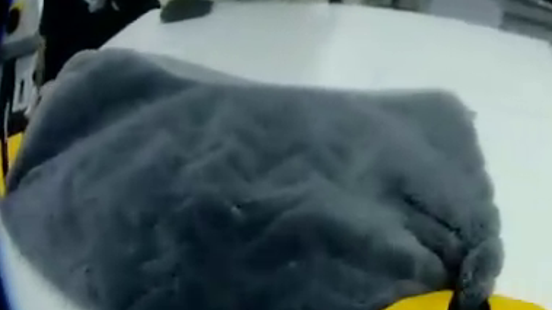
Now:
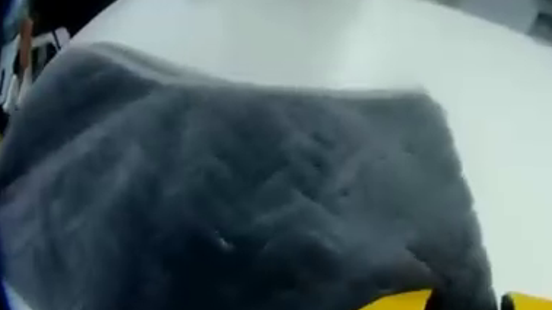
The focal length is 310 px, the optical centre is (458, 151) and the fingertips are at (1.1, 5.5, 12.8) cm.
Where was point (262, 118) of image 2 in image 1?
[285, 109]
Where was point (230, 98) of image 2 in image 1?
[256, 91]
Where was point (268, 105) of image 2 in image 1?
[291, 98]
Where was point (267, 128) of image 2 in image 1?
[288, 117]
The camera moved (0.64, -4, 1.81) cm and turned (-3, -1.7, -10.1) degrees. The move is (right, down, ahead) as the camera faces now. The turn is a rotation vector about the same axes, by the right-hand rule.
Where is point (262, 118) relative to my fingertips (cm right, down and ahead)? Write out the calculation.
Same point in image 1: (285, 109)
Lens distortion: too large to triangulate
Depth by eye ≈ 13.9 cm
Right of the camera ≈ -10.3 cm
Down from the camera ≈ -1.8 cm
Offset = (right, down, depth) - fingertips = (-10.3, -1.8, 13.9) - (1.1, 5.5, 12.8) = (-11.4, -7.3, 1.1) cm
Between the fingers? no
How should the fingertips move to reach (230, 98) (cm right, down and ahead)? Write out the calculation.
Same point in image 1: (256, 91)
Lens distortion: too large to triangulate
Depth by eye ≈ 13.6 cm
Right of the camera ≈ -12.7 cm
Down from the camera ≈ -3.0 cm
Offset = (right, down, depth) - fingertips = (-12.7, -3.0, 13.6) - (1.1, 5.5, 12.8) = (-13.8, -8.5, 0.8) cm
Between the fingers? no
